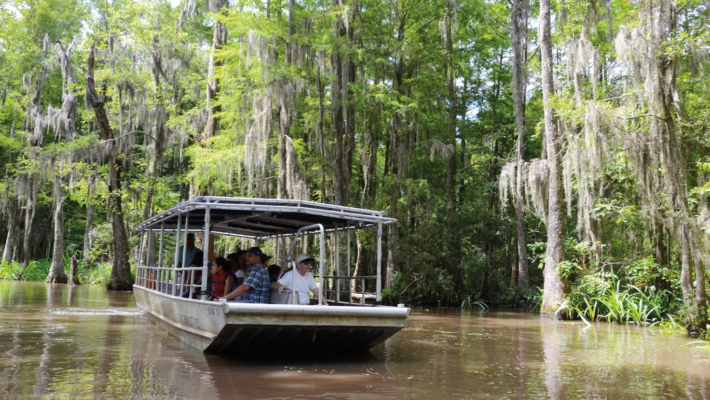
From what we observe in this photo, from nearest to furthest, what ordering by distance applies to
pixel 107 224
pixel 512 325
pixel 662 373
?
pixel 662 373 → pixel 512 325 → pixel 107 224

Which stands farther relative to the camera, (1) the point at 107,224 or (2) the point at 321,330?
(1) the point at 107,224

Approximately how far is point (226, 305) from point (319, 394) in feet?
6.31

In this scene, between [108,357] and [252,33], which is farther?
[252,33]

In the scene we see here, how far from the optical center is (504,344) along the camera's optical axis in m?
10.9

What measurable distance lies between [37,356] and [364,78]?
17.5m

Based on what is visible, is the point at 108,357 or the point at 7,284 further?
the point at 7,284

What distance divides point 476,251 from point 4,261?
26.0m

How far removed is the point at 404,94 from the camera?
23.1 metres

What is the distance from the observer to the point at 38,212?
38.8m

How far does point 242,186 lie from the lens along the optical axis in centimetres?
2333

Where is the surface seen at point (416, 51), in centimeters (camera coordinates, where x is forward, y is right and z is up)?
(2259, 240, 576)

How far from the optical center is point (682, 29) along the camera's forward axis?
1577cm

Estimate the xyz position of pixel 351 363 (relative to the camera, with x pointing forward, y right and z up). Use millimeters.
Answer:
(8336, -52, -2346)

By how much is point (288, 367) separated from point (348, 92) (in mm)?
14843

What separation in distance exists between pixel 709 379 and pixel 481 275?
14.8 metres

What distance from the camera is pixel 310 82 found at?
22062 mm

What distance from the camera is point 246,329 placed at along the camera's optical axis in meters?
7.72

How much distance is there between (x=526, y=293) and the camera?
21.3 m

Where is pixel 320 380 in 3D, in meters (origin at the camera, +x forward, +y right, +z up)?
(6.93, -0.41, -2.15)

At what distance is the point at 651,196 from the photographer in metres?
12.0

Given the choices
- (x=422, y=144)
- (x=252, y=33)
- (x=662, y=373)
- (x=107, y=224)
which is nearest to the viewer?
(x=662, y=373)

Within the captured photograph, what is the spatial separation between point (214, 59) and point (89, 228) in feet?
47.2
